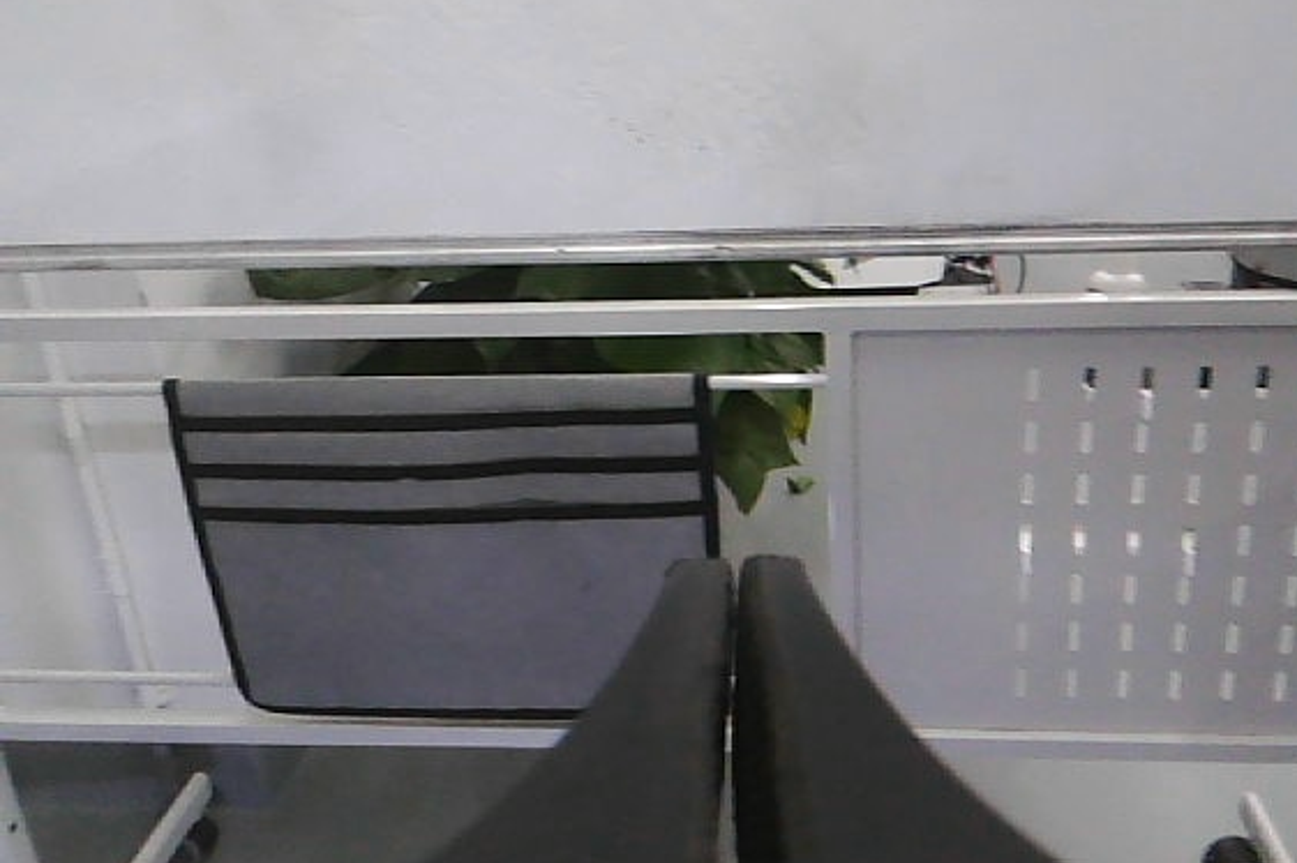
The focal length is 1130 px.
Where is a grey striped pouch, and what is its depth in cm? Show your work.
Position in the image: (428, 543)
Edges: (201, 548), (715, 543)
Span in pixels = √((715 − 201)² + (548 − 543)²) = 514 px
True span ≈ 40.1 cm
Distance from the camera = focal length × true span ÷ span in pixels = 1130 × 40.1 ÷ 514 = 88.2 cm
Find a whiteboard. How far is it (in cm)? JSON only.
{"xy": [294, 35], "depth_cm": 75.5}
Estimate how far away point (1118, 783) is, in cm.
147.3
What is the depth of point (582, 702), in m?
0.929
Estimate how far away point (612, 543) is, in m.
0.877
